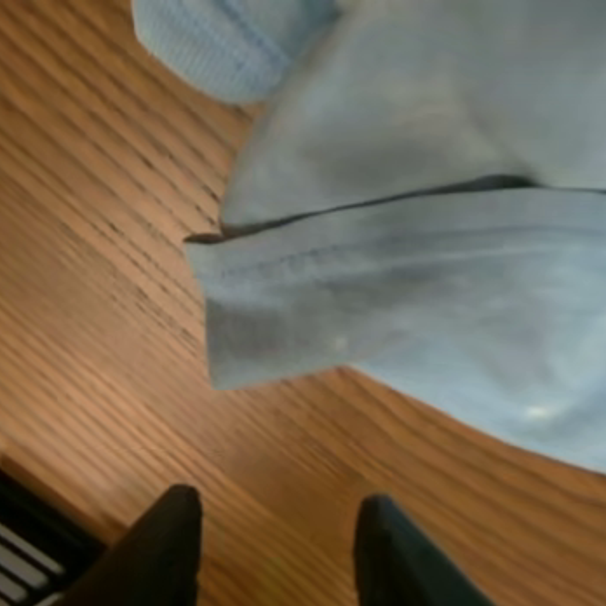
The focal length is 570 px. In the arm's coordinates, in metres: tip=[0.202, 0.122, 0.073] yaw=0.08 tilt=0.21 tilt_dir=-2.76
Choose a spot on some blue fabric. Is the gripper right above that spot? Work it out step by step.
Blue fabric: at (596, 303)
Spot straight below the gripper: (333, 305)
Offset right in the image: about 0.070 m
Offset up in the image: about 0.005 m
Image right, in the arm's axes = (cos(yaw), sin(yaw)) = (cos(0.08), sin(0.08)) = (0.997, 0.080)
Image up, in the arm's axes = (-sin(yaw), cos(yaw)) = (-0.080, 0.997)
Move = offset right * image right + offset up * image up = 0.070 * (0.997, 0.080) + 0.005 * (-0.080, 0.997) = (0.069, 0.011) m
Goal = tip + move = (0.202, 0.122) + (0.069, 0.011) = (0.271, 0.133) m
Distance to move = sqrt(0.069^2 + 0.011^2) = 0.070 m
Lined up (within 0.02 m)? 0.070 >= 0.02, so no
